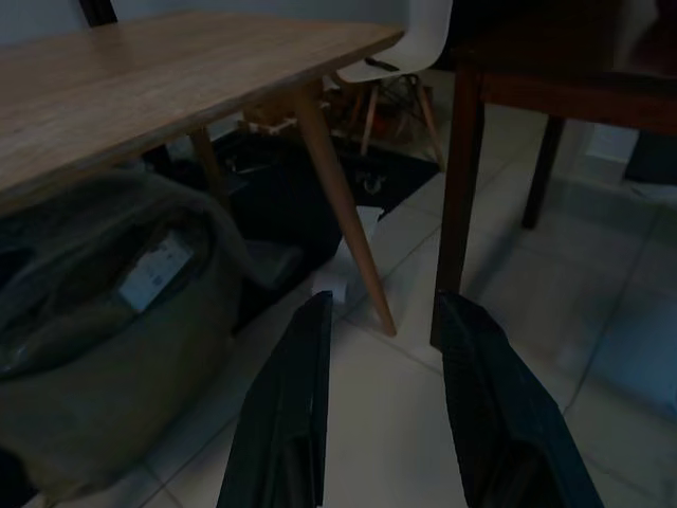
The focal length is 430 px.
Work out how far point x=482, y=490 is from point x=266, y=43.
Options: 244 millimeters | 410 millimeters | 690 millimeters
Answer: 690 millimeters
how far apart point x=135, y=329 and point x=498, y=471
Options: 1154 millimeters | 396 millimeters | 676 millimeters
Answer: 676 millimeters
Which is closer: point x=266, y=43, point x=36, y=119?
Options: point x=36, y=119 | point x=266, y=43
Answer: point x=36, y=119
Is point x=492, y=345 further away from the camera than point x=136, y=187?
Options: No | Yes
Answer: No
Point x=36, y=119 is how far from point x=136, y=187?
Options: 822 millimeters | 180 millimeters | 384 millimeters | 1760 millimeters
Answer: 384 millimeters
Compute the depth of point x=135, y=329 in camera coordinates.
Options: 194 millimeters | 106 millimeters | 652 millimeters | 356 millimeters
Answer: 652 millimeters
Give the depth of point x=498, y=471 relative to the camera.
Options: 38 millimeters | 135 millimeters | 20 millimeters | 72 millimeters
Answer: 72 millimeters
